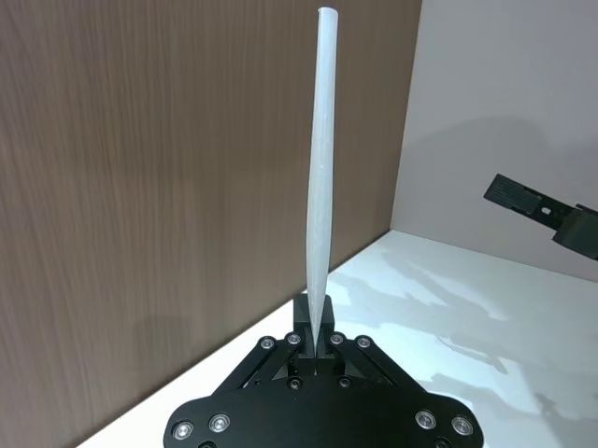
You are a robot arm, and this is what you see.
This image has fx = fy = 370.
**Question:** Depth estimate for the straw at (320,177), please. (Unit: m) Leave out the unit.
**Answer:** 0.152

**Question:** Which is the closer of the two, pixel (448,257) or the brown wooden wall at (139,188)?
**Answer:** brown wooden wall at (139,188)

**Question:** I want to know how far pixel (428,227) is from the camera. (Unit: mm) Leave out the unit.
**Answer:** 792

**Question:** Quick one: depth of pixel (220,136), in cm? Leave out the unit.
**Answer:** 34.3

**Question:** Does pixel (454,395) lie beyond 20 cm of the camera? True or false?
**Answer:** true

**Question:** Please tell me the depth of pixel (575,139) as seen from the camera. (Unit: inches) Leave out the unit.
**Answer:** 24.0

